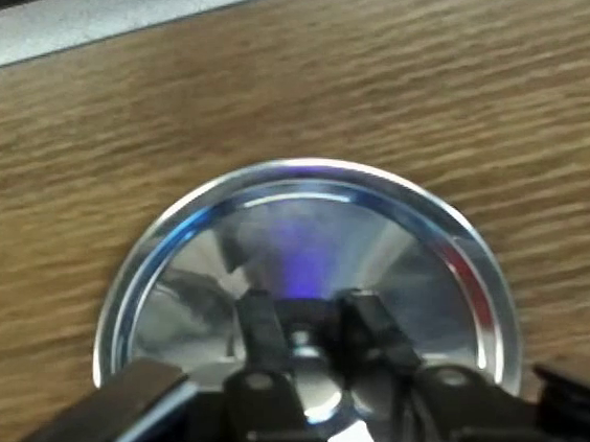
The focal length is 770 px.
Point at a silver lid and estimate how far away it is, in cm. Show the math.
Pixel: (303, 229)
Edges: (120, 270), (503, 277)
Size in pixels = √((503 − 120)² + (277 − 270)²) = 383 px
Actual size ≈ 8.7 cm
Distance from the camera = focal length × actual size ÷ size in pixels = 770 × 8.7 ÷ 383 = 17.5 cm
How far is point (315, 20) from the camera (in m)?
0.17
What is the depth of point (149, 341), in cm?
18.4
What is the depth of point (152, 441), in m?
0.11
